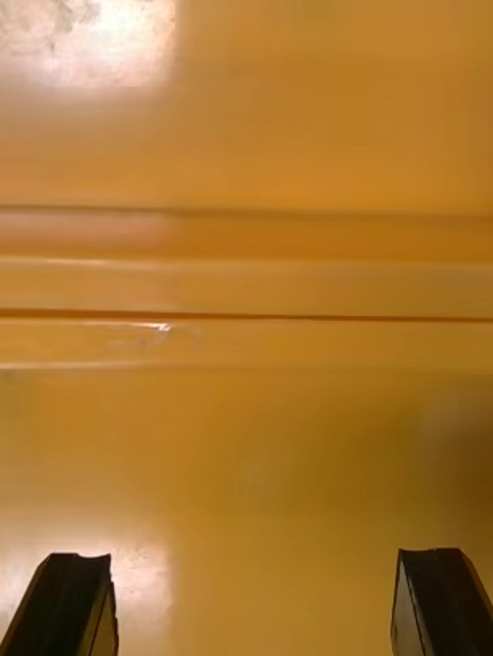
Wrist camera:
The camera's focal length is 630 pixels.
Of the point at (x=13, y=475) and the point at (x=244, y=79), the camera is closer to the point at (x=244, y=79).
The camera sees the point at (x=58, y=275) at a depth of 16.6 centimeters.
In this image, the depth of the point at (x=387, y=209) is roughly 22.4 centimeters.
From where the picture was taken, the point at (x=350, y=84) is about 21.1 centimeters away.
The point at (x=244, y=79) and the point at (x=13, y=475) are 17.7 centimeters apart.
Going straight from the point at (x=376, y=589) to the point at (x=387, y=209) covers 16.0 centimeters.
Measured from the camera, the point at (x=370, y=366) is 17.3 centimeters away.
